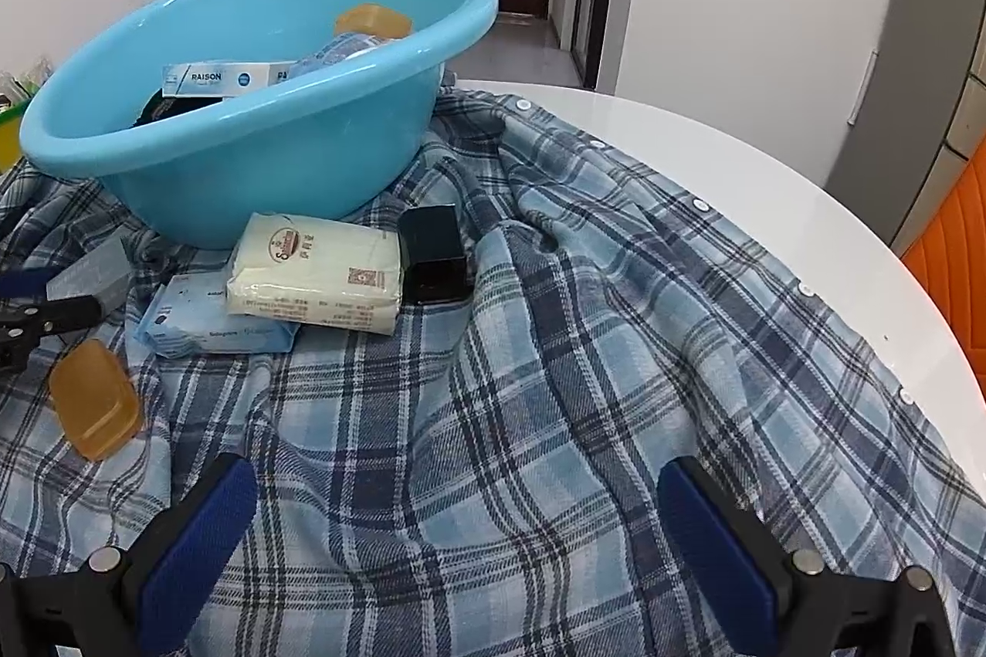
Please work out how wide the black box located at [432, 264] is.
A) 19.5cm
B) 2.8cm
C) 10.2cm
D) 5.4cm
B
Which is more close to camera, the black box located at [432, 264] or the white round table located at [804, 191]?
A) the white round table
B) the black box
B
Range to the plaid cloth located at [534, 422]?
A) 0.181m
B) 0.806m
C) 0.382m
A
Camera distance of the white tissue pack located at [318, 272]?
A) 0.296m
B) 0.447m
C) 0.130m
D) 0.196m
D
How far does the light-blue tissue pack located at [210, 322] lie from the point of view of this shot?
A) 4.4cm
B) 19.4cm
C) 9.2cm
B
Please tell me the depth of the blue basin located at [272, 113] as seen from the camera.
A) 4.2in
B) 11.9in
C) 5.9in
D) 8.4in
C
